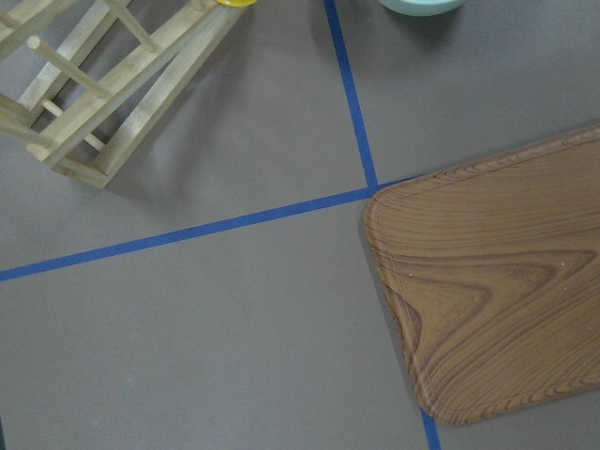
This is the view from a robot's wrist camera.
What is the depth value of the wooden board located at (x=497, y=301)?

About 37.9 cm.

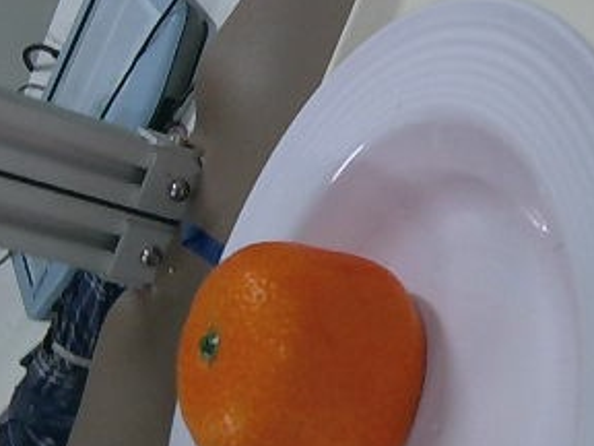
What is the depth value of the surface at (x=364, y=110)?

About 26.5 cm.

